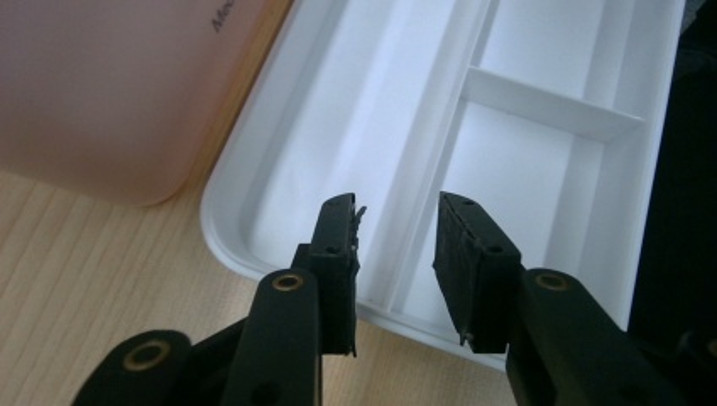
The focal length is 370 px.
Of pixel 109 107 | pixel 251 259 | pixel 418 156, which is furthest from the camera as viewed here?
pixel 418 156

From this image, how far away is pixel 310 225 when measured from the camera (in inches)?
6.46

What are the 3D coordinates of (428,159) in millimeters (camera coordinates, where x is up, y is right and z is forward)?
(20, 33, 171)

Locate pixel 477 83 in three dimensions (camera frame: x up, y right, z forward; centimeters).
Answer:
(5.5, 5.5, 17.0)

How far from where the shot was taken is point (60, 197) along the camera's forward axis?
16.7cm

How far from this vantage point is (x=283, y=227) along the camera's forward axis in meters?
0.16

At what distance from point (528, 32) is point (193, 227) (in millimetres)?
191

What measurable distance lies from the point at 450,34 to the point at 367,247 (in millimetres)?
117

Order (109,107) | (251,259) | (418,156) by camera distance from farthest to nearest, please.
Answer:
(418,156)
(251,259)
(109,107)

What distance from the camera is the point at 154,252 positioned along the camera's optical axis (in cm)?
16.2

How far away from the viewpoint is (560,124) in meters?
0.17

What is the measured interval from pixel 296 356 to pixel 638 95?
19.8 centimetres

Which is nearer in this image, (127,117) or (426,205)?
(127,117)

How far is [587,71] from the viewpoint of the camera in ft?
0.61

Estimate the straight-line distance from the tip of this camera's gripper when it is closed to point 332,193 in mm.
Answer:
60

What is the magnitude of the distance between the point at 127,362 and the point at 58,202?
15.3cm

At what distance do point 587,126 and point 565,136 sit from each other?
0.40 inches

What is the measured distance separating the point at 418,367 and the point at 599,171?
124 mm

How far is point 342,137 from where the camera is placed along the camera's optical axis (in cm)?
17.4

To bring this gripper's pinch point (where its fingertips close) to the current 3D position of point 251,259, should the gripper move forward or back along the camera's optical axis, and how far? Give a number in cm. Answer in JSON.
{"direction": "forward", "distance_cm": 3.5}

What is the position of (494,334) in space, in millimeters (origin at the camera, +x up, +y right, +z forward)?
(-24, 25, 68)

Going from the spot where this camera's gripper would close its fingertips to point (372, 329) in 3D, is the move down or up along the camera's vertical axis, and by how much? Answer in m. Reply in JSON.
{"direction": "down", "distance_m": 0.046}

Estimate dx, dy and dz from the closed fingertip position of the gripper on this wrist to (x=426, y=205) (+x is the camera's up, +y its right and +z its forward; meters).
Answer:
(0.006, 0.022, 0.055)

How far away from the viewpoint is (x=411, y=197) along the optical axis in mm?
167

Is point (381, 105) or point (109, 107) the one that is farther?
point (381, 105)

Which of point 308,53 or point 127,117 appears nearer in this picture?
point 127,117

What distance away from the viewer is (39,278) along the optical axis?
0.16 meters
